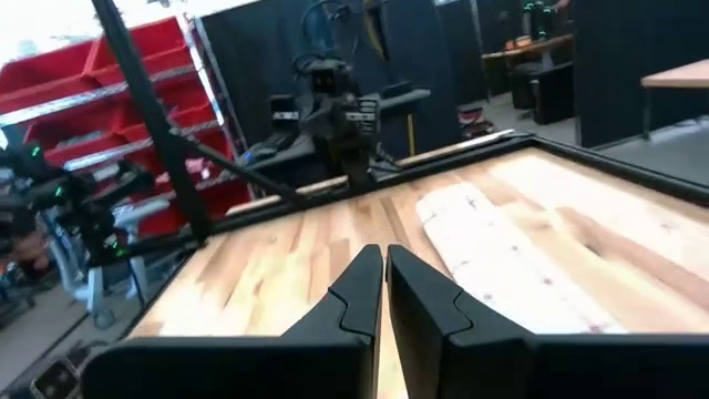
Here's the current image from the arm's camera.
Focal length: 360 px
nearest to cam (pixel <67, 63>|pixel <390, 111>) - pixel <390, 111>
nearest to cam (pixel <625, 20>|pixel <464, 361>) - pixel <464, 361>
nearest to cam (pixel <230, 197>|pixel <553, 49>) - pixel <230, 197>
distance between pixel <202, 58> and pixel <553, 49> - 3.8 metres
